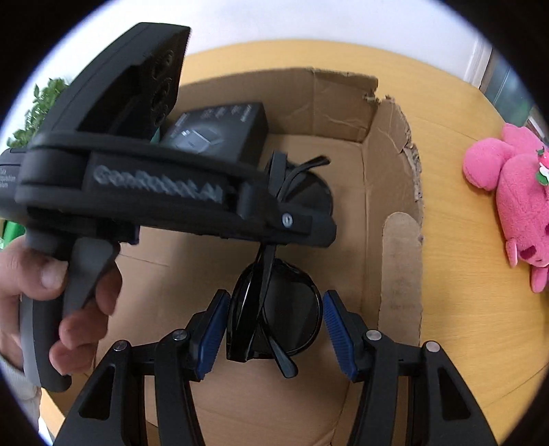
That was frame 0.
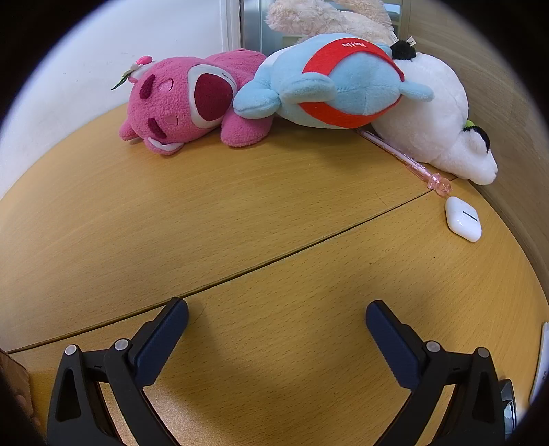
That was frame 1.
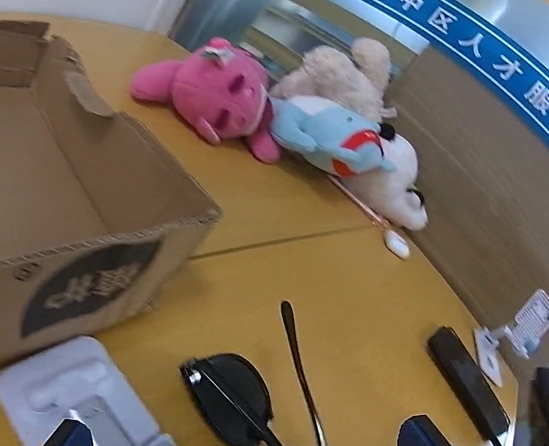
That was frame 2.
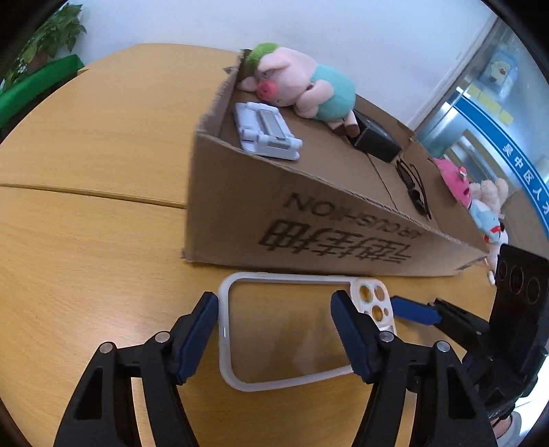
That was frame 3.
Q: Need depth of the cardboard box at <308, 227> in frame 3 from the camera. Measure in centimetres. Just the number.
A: 9.7
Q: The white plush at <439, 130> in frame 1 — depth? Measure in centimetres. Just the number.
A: 17.3
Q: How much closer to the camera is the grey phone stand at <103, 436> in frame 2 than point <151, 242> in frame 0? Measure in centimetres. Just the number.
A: 5.4
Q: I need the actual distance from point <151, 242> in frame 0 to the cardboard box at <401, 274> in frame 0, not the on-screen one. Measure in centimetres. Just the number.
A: 21.1
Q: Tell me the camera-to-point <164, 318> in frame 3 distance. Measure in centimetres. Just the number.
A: 10.7
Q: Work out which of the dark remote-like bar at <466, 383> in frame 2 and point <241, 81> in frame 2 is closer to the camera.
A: dark remote-like bar at <466, 383> in frame 2
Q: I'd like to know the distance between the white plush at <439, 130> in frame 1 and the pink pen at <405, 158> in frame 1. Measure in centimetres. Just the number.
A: 7.4
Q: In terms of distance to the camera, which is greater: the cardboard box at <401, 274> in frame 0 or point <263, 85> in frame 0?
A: point <263, 85> in frame 0
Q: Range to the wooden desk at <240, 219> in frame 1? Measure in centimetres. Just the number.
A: 18.3
